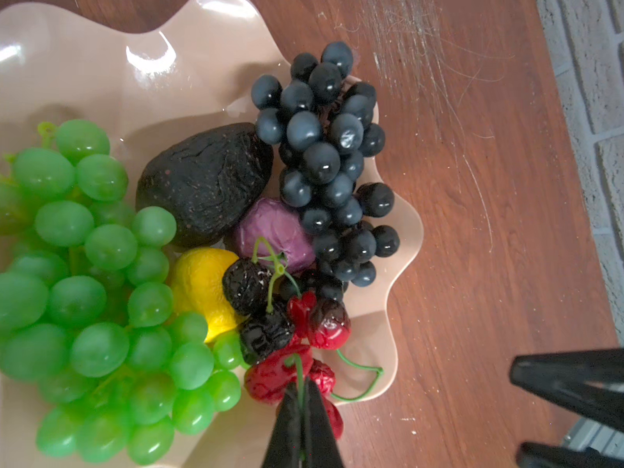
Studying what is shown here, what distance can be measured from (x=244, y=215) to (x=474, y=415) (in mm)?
340

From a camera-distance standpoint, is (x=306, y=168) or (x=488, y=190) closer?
(x=306, y=168)

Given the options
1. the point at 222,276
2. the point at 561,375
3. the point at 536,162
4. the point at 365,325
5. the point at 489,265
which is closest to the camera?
the point at 561,375

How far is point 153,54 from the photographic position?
14.3 cm

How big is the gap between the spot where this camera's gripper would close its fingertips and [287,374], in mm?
40

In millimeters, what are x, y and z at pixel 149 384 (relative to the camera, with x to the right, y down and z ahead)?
(-69, 59, 106)

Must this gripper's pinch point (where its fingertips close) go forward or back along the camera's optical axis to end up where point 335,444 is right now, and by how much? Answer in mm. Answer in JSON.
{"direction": "back", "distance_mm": 28}

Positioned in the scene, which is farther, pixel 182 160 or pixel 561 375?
pixel 182 160

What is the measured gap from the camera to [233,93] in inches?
6.88

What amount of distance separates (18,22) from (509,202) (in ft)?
1.52

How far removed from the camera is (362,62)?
0.27 meters

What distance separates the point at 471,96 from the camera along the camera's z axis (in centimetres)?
33.6

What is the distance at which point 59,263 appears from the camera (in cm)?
10.6

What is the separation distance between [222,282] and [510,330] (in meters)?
0.38

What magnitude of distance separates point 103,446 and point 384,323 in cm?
15.9

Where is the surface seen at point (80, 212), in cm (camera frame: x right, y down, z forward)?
(-9.5, -0.8, 10.4)

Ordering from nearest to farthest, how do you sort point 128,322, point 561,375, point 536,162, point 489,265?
point 561,375, point 128,322, point 489,265, point 536,162

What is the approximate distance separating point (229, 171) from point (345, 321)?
0.10m

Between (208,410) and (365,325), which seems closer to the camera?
(208,410)

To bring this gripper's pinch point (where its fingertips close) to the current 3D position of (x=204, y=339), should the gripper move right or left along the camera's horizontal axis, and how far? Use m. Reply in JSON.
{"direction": "left", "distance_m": 0.050}

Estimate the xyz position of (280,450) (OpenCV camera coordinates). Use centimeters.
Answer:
(-0.8, 4.9, 6.2)

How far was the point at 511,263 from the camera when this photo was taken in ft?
1.16

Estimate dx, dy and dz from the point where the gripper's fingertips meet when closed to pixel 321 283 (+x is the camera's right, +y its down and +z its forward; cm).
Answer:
(0.9, -2.4, 7.1)

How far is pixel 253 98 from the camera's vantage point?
150mm

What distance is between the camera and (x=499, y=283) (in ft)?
1.12

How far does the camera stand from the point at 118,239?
10.6cm
